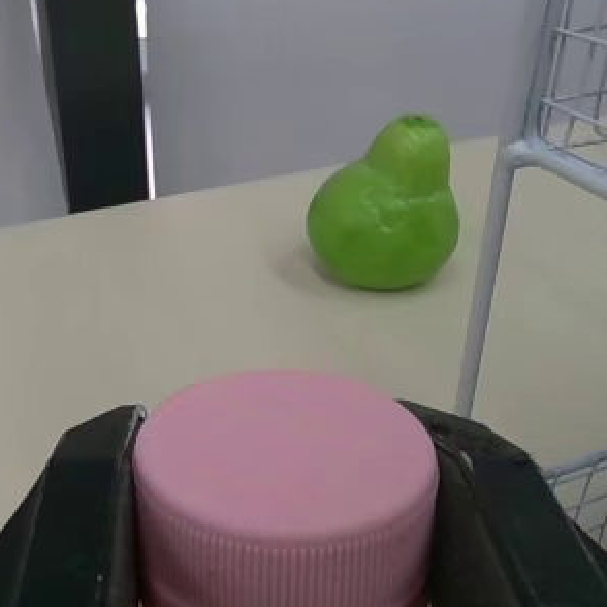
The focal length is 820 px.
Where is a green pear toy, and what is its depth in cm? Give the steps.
Location: (385, 221)
Endpoints: (329, 272), (449, 164)
Size in the image = √((449 − 329)² + (272 − 164)²) = 161 px
True size ≈ 7.7 cm
Distance = focal length × true size / size in the image = 820 × 7.7 / 161 = 39.2 cm
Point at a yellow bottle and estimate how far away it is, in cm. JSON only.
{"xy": [283, 484], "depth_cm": 7.6}
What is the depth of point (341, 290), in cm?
42.3
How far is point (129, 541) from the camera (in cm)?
7.4
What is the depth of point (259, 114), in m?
0.71
